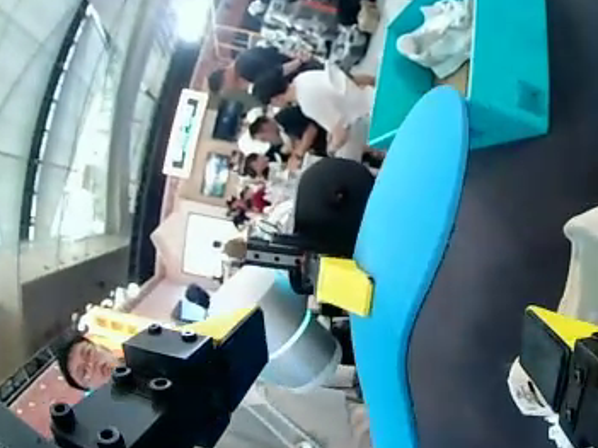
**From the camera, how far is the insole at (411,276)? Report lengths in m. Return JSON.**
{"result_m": 0.146}

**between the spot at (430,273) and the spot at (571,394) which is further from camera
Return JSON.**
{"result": "spot at (430,273)"}

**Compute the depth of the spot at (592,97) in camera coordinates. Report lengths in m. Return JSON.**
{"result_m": 0.305}

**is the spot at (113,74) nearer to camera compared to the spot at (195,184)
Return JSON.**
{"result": true}

